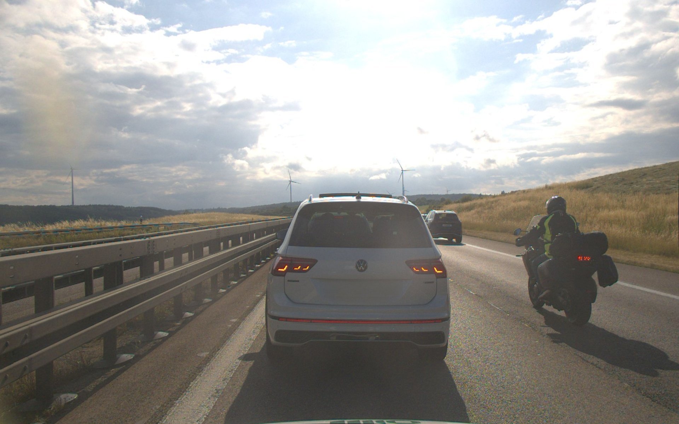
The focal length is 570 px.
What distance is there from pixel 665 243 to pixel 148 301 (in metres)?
21.6

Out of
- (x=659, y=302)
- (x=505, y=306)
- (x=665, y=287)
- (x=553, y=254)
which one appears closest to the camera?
(x=553, y=254)

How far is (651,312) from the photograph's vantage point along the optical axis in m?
9.00

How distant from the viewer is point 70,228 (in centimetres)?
3672

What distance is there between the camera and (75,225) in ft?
118

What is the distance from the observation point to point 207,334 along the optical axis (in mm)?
7167

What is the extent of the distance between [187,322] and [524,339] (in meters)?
4.66

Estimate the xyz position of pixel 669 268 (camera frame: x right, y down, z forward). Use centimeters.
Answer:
(947, 165, 1664)

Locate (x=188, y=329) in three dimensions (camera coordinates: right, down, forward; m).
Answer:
(-2.12, 1.56, 7.75)

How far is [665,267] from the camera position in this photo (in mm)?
16693

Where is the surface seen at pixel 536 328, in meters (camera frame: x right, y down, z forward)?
(2.55, 1.52, 7.60)

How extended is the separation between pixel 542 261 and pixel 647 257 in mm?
15268

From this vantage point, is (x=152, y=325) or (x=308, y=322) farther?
(x=152, y=325)

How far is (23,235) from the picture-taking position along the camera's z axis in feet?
96.4

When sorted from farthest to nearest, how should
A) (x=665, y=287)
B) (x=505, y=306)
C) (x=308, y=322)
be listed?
(x=665, y=287)
(x=505, y=306)
(x=308, y=322)

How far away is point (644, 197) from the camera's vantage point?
4755 cm

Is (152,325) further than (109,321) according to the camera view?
Yes

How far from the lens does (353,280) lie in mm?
5176

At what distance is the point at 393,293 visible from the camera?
17.6 ft

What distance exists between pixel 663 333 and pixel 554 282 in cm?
142

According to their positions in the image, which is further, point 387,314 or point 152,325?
point 152,325

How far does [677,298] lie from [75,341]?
10442mm

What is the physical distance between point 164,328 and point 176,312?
26.8 inches
